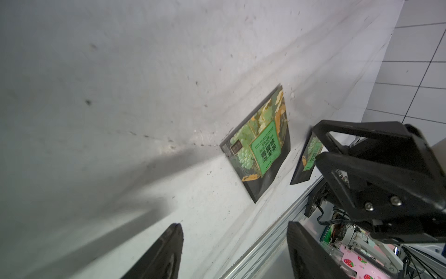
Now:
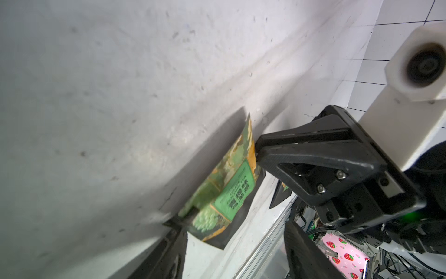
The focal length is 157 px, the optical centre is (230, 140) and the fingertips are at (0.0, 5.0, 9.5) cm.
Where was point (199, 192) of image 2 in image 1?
[242, 130]
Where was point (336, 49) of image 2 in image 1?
[354, 46]
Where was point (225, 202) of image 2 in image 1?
[259, 150]
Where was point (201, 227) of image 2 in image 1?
[242, 161]
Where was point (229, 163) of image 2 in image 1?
[262, 117]
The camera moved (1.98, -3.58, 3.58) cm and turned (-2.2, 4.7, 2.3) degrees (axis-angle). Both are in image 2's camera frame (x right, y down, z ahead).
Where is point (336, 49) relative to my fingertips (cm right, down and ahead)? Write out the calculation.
Match in image 1: (354, 46)
Lens distortion: small, but non-square pixels can throw off triangulation
Depth ~ 20.1 cm
Right of the camera ~ 13.6 cm
Down from the camera ~ -10.9 cm
From the fingertips = (right, down, depth) - fingertips = (13.6, -10.9, 20.1) - (0.0, 5.0, 9.5) = (13.6, -15.9, 10.6) cm
Between the fingers? no
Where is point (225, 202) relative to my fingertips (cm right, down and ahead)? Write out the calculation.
Match in image 1: (259, 150)
Lens distortion: small
Corrected for the turn = (259, 150) rotated by (2.2, -4.7, -2.3) degrees = (246, 143)
Parallax in y = 143 - 202 = -59 px
Pixels from centre = 143 - 140 = 3 px
Depth = (focal length * move down - pixels from centre * move ahead) / parallax = (157 * (-3.58) - 3 * 3.58) / (-59) = (-562.06 - 10.74) / (-59) = -572.8 / (-59) = 9.7 cm
Right of the camera ~ -0.3 cm
Down from the camera ~ 3.6 cm
From the fingertips = (right, down, depth) - fingertips = (-0.3, 3.6, 9.7) - (0.0, 5.0, 9.5) = (-0.3, -1.4, 0.2) cm
Between the fingers? maybe
